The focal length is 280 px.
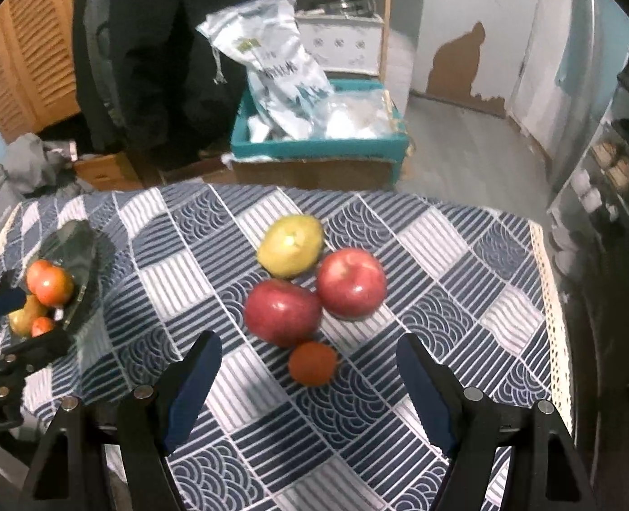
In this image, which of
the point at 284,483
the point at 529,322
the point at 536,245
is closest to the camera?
the point at 284,483

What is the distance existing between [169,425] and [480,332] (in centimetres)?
31.8

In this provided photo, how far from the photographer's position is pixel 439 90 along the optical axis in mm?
1300

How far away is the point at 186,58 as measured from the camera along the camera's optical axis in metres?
0.48

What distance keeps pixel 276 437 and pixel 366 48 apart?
2.609 feet

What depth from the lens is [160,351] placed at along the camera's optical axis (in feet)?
0.85

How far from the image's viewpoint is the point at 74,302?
0.29 meters

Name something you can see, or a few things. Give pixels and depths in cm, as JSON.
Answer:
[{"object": "small orange fruit", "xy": [312, 363], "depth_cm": 23.4}, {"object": "matte yellow pear", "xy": [290, 250], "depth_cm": 27.8}, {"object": "patterned cloth", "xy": [433, 252], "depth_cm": 33.0}]

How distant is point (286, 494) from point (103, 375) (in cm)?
23.1

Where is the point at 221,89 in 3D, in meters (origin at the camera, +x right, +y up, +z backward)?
(-0.208, 0.381, -0.529)

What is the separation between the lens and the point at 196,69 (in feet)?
1.65

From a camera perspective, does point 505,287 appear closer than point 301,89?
Yes

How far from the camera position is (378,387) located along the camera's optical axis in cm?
25.3

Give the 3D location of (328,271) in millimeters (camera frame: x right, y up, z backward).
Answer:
(14, -15, -269)

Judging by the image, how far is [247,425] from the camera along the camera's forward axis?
225 millimetres

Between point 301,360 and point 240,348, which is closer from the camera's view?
point 301,360

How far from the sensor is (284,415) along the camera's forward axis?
235mm

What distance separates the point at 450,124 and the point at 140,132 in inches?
53.72
